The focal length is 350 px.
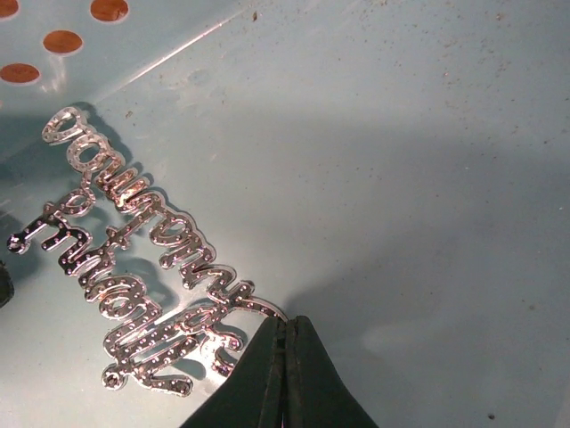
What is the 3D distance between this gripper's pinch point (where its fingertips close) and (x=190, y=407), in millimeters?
39

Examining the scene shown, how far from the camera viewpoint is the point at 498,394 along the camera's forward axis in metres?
0.086

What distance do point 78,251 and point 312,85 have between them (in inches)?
3.37

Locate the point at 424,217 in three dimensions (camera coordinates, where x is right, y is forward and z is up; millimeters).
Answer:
(35, 87, -1)

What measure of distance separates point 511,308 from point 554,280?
0.012 meters

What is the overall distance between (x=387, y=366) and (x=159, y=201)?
7.8 centimetres

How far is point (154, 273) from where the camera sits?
0.338 ft

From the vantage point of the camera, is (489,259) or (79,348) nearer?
(489,259)

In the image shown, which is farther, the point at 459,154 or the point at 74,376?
the point at 74,376

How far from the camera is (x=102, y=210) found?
106 mm

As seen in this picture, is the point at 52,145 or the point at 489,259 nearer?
the point at 489,259

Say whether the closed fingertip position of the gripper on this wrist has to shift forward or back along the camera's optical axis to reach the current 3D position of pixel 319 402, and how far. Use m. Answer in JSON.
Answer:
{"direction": "back", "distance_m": 0.041}

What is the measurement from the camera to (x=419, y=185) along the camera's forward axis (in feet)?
0.287

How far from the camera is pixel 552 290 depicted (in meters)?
0.083

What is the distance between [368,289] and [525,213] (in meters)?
0.042

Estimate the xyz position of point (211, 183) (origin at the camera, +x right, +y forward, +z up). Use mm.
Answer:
(-21, 99, 8)

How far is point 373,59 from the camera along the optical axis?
0.091 meters

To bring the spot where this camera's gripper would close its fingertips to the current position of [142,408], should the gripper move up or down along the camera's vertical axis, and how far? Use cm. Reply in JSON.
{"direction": "down", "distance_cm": 2.7}

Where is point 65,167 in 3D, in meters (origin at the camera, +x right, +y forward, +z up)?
(-0.070, 0.111, 0.014)

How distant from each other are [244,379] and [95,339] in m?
0.071

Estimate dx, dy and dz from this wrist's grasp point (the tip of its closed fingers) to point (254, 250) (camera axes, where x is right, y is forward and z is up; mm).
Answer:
(-10, 1, 22)

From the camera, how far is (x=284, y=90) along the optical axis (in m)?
0.096

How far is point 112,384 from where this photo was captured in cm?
10.6

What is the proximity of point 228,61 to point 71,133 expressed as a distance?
2.16 inches

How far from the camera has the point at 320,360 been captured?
6.8 centimetres
